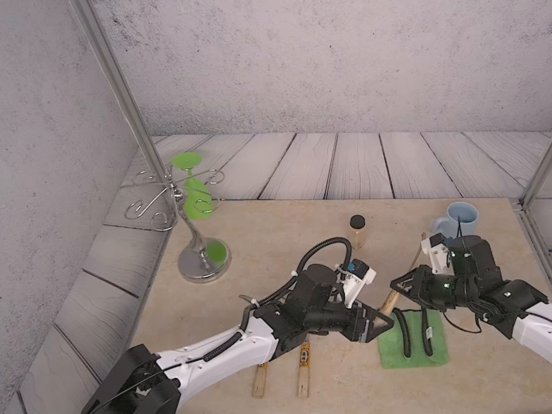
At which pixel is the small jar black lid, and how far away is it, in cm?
(357, 221), 105.5 cm
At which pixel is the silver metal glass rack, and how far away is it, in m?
(201, 259), 1.070 m
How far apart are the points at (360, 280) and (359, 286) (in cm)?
1.1
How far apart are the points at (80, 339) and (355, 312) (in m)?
0.61
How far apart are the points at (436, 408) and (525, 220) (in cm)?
69.8
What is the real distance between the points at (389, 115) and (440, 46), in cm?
21.3
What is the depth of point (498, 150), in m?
1.13
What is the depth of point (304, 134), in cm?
108.5
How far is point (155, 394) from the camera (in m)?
0.42
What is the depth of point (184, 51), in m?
0.90
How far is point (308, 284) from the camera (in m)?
0.62
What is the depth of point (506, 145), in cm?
111.6
